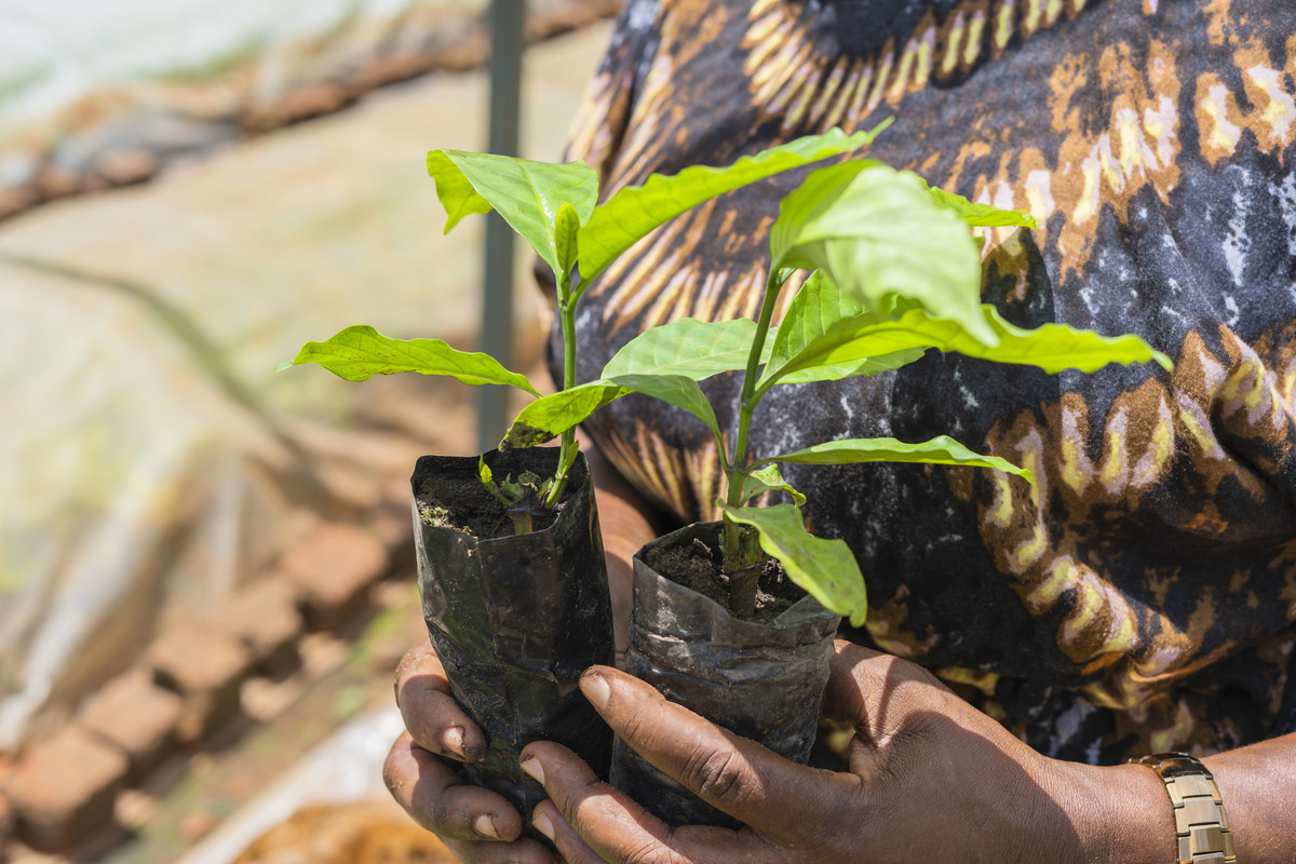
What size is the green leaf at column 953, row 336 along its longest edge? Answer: Measured along its longest side, the green leaf at column 953, row 336 is about 10.8 cm.
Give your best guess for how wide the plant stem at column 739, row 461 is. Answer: The plant stem at column 739, row 461 is roughly 0.6 cm across.
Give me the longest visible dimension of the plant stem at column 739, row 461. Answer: The length of the plant stem at column 739, row 461 is about 10.8 cm.
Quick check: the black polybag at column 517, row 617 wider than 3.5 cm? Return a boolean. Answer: true
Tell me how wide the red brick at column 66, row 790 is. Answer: In reality, the red brick at column 66, row 790 is 8.8 cm wide.
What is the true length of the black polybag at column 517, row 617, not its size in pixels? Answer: The real-world length of the black polybag at column 517, row 617 comes to approximately 12.9 cm.
